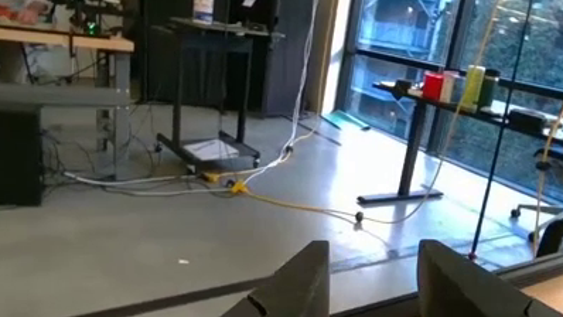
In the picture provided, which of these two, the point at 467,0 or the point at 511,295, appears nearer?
the point at 511,295

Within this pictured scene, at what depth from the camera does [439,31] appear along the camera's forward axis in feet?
12.908

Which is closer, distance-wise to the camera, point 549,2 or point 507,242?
point 507,242

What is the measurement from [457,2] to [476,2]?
0.654 feet

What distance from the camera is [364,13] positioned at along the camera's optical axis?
4611 millimetres

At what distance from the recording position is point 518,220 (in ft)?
9.577

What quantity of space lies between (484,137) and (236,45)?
203.2 cm

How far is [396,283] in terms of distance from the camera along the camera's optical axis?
6.784 ft

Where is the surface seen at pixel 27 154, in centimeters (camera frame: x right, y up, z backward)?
(-127.1, 1.4, -242.7)

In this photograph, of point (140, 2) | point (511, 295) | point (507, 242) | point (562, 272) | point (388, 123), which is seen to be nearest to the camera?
point (511, 295)

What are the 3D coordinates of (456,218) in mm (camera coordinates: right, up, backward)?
(1142, -392, -2880)

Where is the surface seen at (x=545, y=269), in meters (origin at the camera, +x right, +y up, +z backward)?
(0.315, -0.132, -0.510)

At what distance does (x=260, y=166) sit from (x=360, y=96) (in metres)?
1.814

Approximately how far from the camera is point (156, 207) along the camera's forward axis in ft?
8.604

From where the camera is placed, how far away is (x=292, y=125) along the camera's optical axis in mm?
4650

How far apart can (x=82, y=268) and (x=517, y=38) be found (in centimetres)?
320.1

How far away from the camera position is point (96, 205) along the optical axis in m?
2.580

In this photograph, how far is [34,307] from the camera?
1734 mm

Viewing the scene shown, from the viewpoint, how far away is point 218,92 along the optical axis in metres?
4.138

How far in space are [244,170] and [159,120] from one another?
42.65 inches

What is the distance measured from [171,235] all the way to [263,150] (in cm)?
152.2

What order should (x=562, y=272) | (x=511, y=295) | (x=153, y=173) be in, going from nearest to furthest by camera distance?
(x=511, y=295), (x=562, y=272), (x=153, y=173)

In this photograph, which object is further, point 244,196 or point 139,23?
point 139,23
